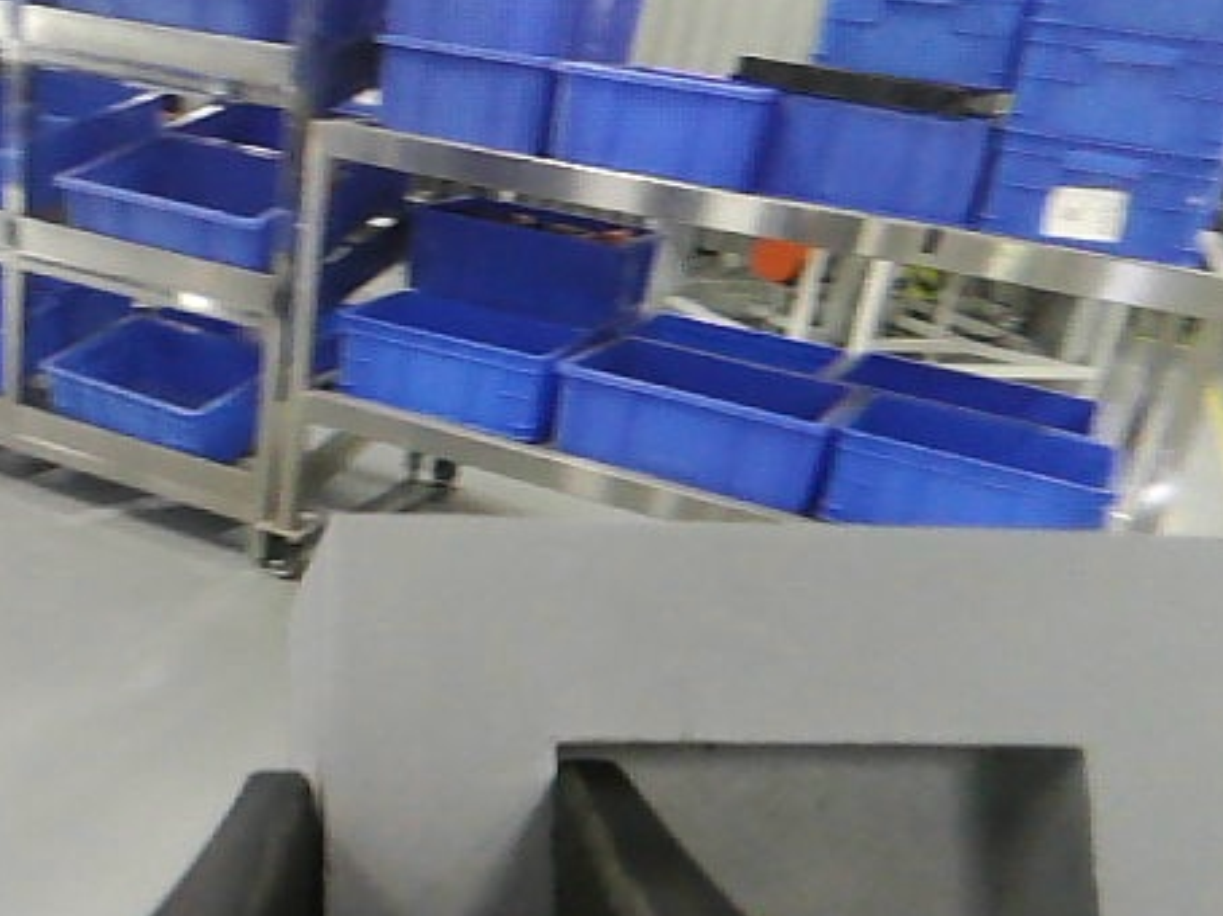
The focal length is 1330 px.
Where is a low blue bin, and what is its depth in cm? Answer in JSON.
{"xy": [717, 424], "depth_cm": 225.0}
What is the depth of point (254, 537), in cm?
268.6
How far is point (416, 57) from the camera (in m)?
2.31
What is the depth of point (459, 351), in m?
2.42
